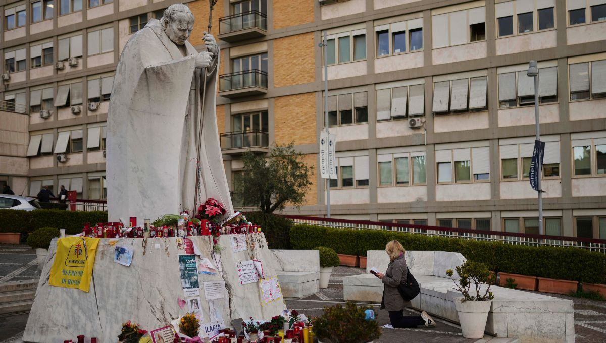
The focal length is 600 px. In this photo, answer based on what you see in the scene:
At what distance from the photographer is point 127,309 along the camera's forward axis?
24.4 feet

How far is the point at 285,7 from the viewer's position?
34000mm

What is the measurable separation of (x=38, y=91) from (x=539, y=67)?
34.1 metres

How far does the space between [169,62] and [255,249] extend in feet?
9.70

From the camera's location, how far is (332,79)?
3222cm

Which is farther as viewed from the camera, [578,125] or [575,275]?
[578,125]

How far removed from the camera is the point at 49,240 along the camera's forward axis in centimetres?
1608

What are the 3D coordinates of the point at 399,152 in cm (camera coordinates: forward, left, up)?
(3031, -482, 97)

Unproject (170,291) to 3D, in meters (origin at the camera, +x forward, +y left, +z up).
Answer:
(7.46, 1.64, -1.48)

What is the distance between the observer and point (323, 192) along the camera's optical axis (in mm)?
32031

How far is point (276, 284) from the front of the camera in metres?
9.03

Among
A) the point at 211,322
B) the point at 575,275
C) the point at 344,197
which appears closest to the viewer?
the point at 211,322

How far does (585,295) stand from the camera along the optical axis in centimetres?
1639

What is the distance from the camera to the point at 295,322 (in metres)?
7.80

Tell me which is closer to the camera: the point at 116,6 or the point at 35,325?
the point at 35,325

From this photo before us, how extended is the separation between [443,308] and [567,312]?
229 centimetres

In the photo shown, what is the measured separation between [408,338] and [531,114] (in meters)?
20.7

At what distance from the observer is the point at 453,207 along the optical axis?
28.5 metres

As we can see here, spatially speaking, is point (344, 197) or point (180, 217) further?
point (344, 197)

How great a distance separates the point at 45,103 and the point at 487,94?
1230 inches

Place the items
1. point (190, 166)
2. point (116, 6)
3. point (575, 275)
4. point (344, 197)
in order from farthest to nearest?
1. point (116, 6)
2. point (344, 197)
3. point (575, 275)
4. point (190, 166)

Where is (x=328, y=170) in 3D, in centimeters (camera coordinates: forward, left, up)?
(2569, -108, 3)

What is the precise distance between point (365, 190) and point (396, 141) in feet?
9.86
